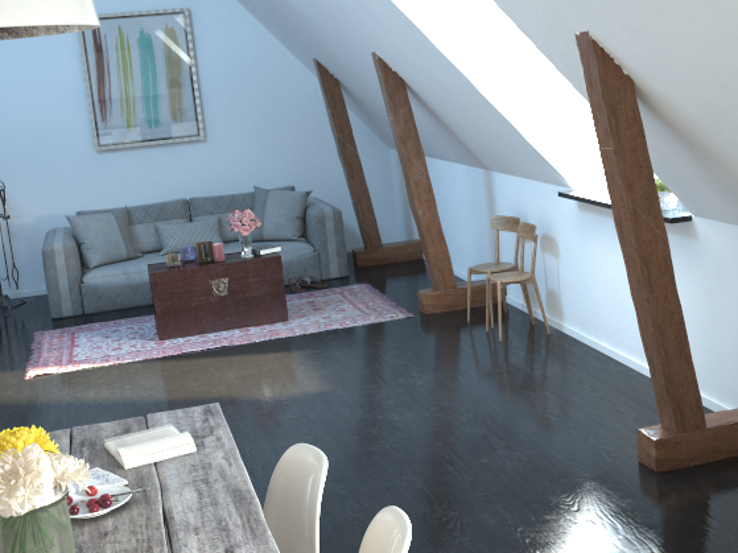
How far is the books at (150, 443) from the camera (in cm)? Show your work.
Edges: (112, 454), (191, 435)
Real size ≈ 23.5 cm
Apparent size = √((191 - 112)² + (454 - 435)²) = 81 px
Focal length ≈ 1170 px
Distance = focal length · real size / apparent size = 1170 · 23.5 / 81 = 339.4 cm
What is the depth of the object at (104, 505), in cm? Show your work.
Edges: (74, 502), (118, 499)
Real size ≈ 11.0 cm
Apparent size = √((118 - 74)² + (502 - 499)²) = 44 px
Distance = focal length · real size / apparent size = 1170 · 11.0 / 44 = 292.5 cm
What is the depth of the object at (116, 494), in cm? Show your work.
Edges: (68, 502), (145, 490)
Real size ≈ 19.8 cm
Apparent size = √((145 - 68)² + (502 - 490)²) = 78 px
Distance = focal length · real size / apparent size = 1170 · 19.8 / 78 = 297.0 cm
